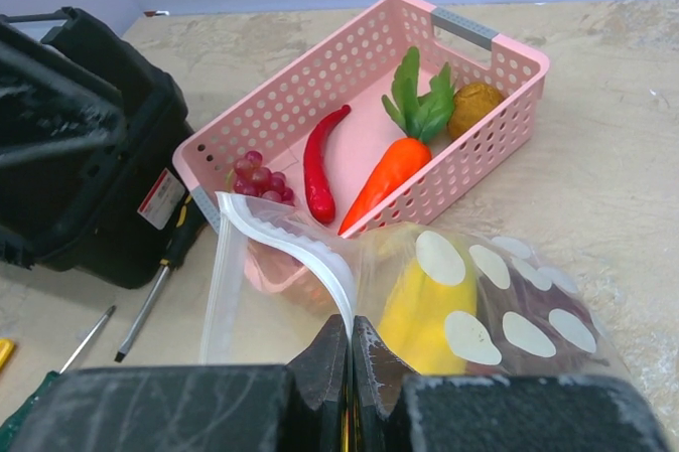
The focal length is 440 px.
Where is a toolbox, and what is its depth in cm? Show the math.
Position in the image: (53, 190)
Edge pixels: (10, 262), (71, 8)
Span in pixels = sqrt((71 - 10)**2 + (262 - 8)**2) = 261 px
Physical span ~ 21.8 cm
Distance from the camera = focal length * physical span / span in pixels = 440 * 21.8 / 261 = 36.8 cm
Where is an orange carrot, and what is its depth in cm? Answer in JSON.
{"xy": [406, 157], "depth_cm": 39.2}
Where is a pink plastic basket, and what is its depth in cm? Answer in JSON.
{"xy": [341, 74], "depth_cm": 48.3}
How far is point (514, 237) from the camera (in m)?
0.369
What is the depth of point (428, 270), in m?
0.203
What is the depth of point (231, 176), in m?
0.431
